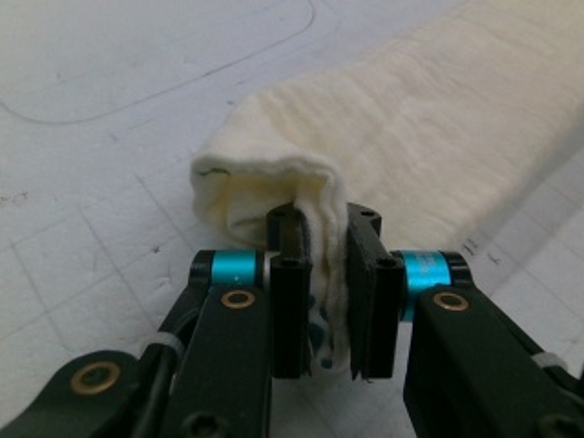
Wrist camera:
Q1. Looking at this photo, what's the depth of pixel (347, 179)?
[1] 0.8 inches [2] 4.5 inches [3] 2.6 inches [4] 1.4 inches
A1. 2

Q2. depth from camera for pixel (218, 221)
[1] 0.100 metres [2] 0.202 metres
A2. 1

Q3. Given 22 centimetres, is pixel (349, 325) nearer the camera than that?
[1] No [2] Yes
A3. 2

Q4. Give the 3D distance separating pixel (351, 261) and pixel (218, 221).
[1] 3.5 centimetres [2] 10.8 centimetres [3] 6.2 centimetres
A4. 1

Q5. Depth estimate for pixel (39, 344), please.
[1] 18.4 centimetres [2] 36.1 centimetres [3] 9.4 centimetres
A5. 3

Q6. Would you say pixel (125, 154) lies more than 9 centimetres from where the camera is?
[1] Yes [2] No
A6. 1

